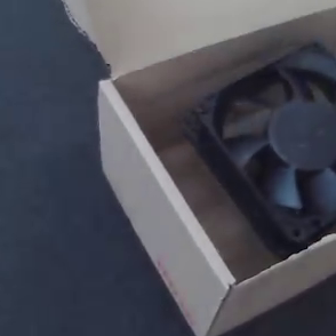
Prompt: In the actual world, pixel [201, 144] is how far from the fan at [305, 144]?
[A] 6 cm [B] 4 cm
Response: A

Prompt: In the actual world, pixel [214, 46] is how far from pixel [62, 26]?
[A] 6 cm [B] 3 cm [C] 10 cm [D] 16 cm
Response: D

Prompt: In the actual world, pixel [192, 320] is how far from pixel [197, 183]?
[A] 19 cm [B] 9 cm [C] 5 cm
Response: B

